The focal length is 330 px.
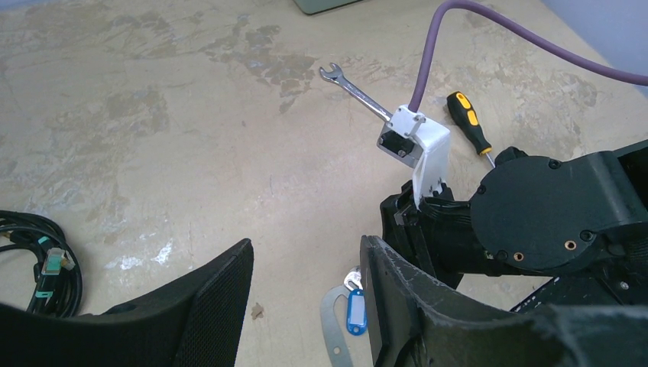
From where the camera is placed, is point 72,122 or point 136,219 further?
point 72,122

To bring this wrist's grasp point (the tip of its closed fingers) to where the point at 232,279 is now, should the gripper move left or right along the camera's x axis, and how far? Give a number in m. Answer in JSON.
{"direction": "left", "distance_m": 0.020}

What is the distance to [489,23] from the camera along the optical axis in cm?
58.9

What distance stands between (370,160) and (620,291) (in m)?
0.345

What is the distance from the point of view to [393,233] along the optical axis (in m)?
0.274

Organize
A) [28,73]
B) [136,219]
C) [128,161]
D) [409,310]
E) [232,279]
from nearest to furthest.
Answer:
1. [409,310]
2. [232,279]
3. [136,219]
4. [128,161]
5. [28,73]

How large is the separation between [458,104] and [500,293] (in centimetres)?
25.7

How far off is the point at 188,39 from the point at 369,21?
11.61 inches

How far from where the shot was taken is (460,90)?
516 mm

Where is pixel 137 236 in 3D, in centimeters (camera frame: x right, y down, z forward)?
(-21.7, 5.7, 37.0)

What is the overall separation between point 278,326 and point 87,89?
0.404m

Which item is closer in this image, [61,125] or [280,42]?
[61,125]

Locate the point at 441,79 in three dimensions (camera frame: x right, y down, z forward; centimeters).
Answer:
(17.8, -16.9, 52.0)

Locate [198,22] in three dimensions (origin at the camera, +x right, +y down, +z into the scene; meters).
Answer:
(-0.206, -0.258, 0.513)

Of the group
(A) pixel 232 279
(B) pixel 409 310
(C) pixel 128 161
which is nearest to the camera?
(B) pixel 409 310

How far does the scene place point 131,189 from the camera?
391 millimetres

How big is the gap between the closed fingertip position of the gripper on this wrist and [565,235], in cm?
11.7

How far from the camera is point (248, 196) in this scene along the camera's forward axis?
1.327 ft

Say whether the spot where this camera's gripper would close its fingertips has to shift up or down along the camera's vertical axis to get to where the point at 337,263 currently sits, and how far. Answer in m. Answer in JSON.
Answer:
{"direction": "down", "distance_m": 0.065}

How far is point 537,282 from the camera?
1.315ft

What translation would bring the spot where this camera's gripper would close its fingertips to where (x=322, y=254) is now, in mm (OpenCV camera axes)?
(0, 55, 237)

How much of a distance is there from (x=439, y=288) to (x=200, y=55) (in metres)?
0.507

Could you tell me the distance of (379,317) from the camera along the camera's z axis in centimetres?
9.7

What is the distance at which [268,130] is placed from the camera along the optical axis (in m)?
0.447

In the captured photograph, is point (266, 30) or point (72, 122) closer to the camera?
point (72, 122)

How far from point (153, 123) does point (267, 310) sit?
283 mm

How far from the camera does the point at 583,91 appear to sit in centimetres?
54.6
